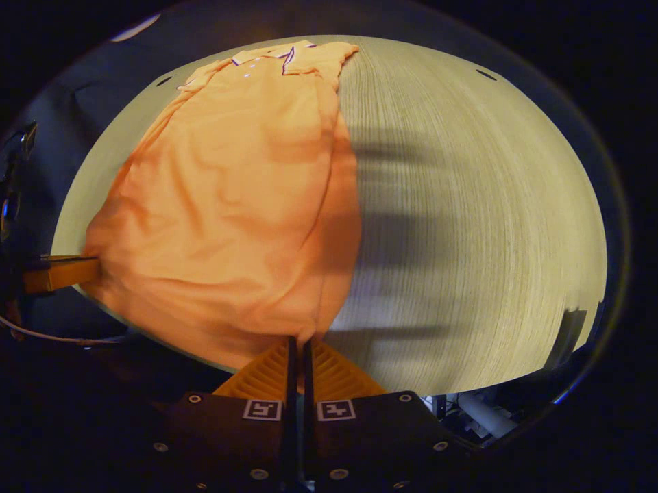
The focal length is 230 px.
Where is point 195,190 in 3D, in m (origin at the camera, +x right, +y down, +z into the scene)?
(-0.105, -0.053, 0.148)

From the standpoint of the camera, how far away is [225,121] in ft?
0.540

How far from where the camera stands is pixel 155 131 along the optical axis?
164 mm

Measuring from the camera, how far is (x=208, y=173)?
15.1cm

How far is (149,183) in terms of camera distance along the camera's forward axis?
0.498ft

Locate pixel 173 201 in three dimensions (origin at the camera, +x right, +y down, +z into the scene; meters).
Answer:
(-0.126, -0.044, 0.146)

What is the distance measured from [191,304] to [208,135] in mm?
172

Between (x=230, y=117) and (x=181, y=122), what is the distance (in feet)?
0.227

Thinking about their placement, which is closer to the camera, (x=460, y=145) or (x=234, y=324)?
(x=234, y=324)

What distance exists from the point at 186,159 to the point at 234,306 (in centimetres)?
15.4

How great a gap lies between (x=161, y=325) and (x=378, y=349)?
6.62 inches

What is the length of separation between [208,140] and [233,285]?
0.500 feet

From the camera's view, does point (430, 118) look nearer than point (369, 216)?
No

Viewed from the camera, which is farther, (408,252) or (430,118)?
(430,118)

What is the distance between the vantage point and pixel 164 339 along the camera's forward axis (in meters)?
0.132

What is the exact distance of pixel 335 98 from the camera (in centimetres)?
16.0

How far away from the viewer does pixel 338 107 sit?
0.526ft

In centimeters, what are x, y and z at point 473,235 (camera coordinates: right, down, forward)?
(10.4, -1.0, 13.3)

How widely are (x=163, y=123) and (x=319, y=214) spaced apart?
0.240 m

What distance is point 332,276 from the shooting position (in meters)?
0.131

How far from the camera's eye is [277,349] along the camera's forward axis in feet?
0.372
